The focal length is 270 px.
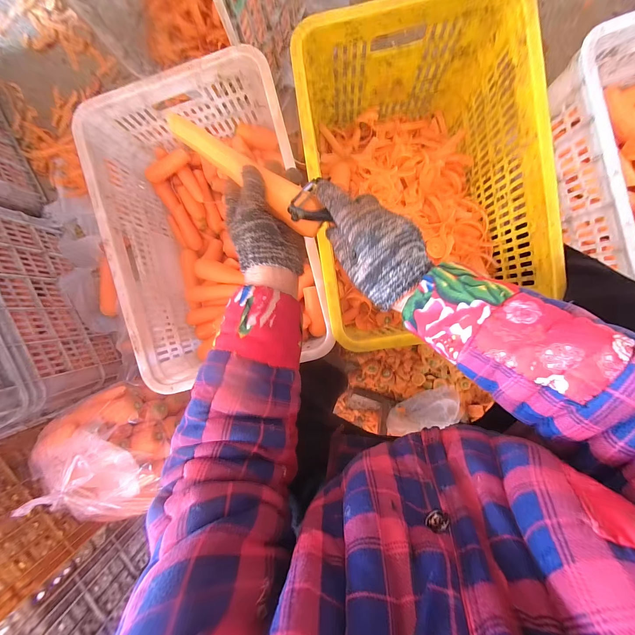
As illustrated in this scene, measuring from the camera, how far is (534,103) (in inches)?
15.64

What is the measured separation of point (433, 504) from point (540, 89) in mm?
562

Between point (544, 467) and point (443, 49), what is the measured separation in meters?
0.668

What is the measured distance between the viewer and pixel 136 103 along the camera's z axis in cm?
48.2

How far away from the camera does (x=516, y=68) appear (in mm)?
418

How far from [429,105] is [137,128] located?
64.4cm

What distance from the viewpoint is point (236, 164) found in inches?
11.05

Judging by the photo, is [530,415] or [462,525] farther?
[530,415]

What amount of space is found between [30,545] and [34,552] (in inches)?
0.55

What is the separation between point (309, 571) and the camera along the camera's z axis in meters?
0.147

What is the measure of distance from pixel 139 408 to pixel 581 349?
64.0 cm

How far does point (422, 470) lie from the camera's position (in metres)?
0.212

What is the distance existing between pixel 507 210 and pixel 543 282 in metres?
0.155

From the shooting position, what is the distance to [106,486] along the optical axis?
47.6cm

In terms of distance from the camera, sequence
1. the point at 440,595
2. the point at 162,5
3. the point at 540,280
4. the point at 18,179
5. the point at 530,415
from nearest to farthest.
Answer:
1. the point at 440,595
2. the point at 530,415
3. the point at 540,280
4. the point at 162,5
5. the point at 18,179

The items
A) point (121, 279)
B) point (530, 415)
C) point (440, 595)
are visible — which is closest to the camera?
point (440, 595)

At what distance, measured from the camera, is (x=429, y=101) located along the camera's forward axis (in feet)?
2.038

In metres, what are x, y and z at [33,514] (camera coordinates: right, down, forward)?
(-0.523, 0.363, 0.493)

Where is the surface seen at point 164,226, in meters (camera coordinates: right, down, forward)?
(-0.372, -0.220, 0.649)

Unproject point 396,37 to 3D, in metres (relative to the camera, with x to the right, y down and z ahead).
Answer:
(0.200, -0.705, 0.673)

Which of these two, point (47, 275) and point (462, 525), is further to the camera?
point (47, 275)

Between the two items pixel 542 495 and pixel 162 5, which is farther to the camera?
pixel 162 5

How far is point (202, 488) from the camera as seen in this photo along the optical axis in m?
0.207
